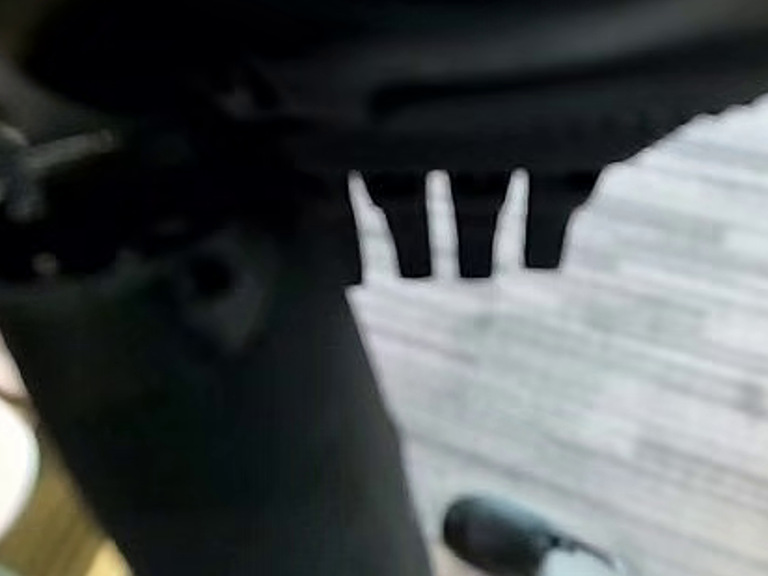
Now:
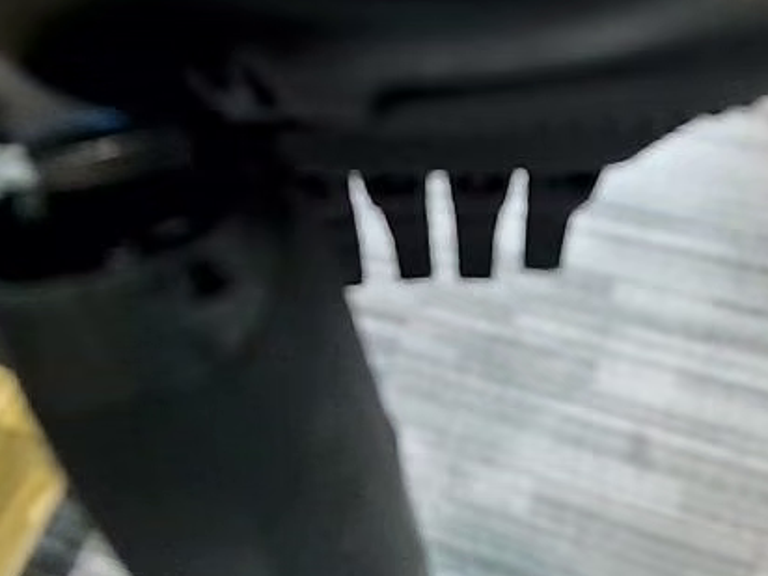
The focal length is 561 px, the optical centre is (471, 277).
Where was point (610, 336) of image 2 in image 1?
[718, 284]
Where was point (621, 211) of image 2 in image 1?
[730, 155]
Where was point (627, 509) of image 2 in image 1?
[736, 456]
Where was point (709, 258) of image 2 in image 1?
out of view
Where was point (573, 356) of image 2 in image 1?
[679, 305]
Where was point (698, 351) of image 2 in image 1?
out of view
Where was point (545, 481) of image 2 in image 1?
[651, 426]
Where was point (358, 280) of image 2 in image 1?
on the gripper
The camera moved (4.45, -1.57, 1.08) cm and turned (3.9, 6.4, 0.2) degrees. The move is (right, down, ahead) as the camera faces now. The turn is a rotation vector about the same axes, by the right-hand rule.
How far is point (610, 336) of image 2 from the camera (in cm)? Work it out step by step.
Same point in image 1: (718, 284)
Lens distortion: small
Without the rotation = (718, 284) rotated by (-3.9, -6.4, -0.2) degrees = (647, 321)
Parallax in x = 647 − 610 = 37 px
Pixels from centre = 647 − 471 = 176 px
Depth = (focal length × move right − pixels from centre × move ahead) ÷ parallax = (561 × 4.45 − 176 × 1.08) ÷ 37 = (2496.45 − 190.08) ÷ 37 = 2306.37 ÷ 37 = 62.3 cm
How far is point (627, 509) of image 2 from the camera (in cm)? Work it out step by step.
Same point in image 1: (736, 456)
Lens distortion: small
Without the rotation = (736, 456) rotated by (-3.9, -6.4, -0.2) degrees = (669, 489)
Parallax in x = 669 − 627 = 42 px
Pixels from centre = 669 − 471 = 198 px
Depth = (focal length × move right − pixels from centre × move ahead) ÷ parallax = (561 × 4.45 − 198 × 1.08) ÷ 42 = (2496.45 − 213.84) ÷ 42 = 2282.61 ÷ 42 = 54.3 cm
